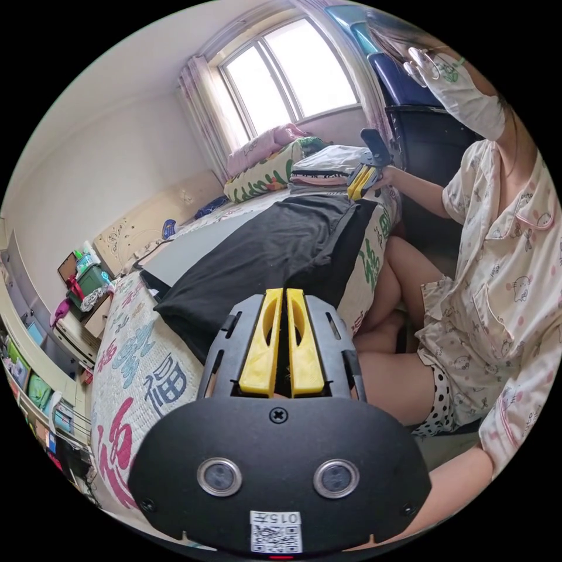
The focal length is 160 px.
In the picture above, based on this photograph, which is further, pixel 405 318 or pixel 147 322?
pixel 405 318

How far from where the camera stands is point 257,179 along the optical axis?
1418 millimetres

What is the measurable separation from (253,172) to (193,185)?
6.193ft

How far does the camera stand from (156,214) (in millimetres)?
2065

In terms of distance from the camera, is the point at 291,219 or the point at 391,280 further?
the point at 391,280

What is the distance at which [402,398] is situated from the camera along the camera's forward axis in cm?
28.5

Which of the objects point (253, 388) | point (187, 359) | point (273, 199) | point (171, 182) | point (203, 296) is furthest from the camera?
point (171, 182)

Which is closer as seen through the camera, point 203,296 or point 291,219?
point 203,296

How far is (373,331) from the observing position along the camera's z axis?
1.723 feet

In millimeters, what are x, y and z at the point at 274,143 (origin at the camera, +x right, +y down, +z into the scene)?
(-96, -1336, 1184)

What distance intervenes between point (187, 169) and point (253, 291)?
3.445 metres

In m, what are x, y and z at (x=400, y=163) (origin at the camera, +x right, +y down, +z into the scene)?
(0.694, -0.740, 0.670)

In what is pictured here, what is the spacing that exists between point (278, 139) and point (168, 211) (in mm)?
2196

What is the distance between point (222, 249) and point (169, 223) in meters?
2.585

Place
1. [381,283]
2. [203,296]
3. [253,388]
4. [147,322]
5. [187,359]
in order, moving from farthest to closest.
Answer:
[381,283]
[147,322]
[203,296]
[187,359]
[253,388]

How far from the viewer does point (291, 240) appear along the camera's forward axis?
0.364 metres

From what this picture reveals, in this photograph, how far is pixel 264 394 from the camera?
0.060 meters

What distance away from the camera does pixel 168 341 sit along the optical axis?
287mm

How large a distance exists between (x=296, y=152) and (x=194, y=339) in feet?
4.906

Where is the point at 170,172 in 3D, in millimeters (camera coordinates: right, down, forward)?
(-2025, -2011, 2063)

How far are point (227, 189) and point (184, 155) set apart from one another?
171.8 centimetres

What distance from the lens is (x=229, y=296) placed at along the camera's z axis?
287mm

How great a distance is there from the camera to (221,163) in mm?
2254
